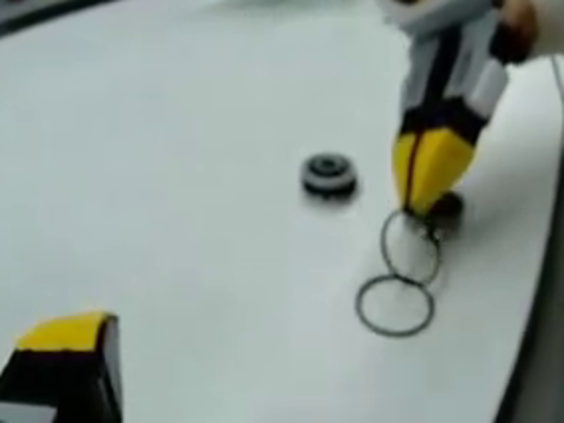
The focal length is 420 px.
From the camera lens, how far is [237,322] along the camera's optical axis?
229 mm

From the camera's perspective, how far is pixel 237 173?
1.124 ft

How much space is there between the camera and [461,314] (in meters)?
0.218

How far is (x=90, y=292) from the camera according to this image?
24.5cm

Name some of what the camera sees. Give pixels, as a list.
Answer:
- rings (396,304)

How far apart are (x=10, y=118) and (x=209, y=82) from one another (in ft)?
0.900

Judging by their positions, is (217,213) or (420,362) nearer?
(420,362)

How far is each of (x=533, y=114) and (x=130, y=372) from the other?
442mm

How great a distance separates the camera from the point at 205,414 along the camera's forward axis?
0.185 m

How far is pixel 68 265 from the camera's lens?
0.264 m

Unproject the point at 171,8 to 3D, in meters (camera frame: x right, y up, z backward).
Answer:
(-0.277, 0.466, -0.900)

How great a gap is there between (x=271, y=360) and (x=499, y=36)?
0.222m

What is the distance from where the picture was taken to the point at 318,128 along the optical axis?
0.395m

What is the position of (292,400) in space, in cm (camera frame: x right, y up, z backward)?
(0.3, -9.2, -19.0)

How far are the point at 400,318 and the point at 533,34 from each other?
0.208 metres

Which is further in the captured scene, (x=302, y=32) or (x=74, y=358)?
(x=302, y=32)

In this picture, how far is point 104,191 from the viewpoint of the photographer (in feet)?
1.080

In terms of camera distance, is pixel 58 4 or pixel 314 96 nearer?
pixel 314 96
